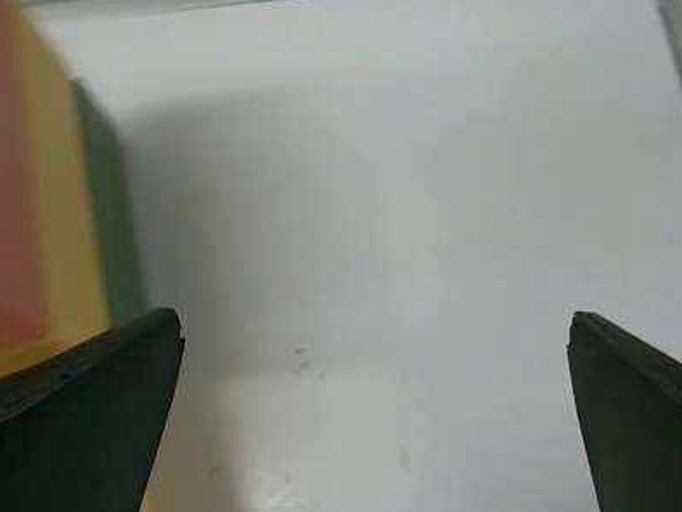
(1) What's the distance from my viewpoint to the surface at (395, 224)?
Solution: about 46.8 cm
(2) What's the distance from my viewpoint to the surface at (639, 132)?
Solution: about 47.2 cm
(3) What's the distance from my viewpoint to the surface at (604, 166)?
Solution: about 46.6 cm
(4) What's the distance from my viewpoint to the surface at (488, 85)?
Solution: about 49.8 cm
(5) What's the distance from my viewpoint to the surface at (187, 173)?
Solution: about 49.9 cm
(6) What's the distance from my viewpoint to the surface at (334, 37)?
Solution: about 52.8 cm
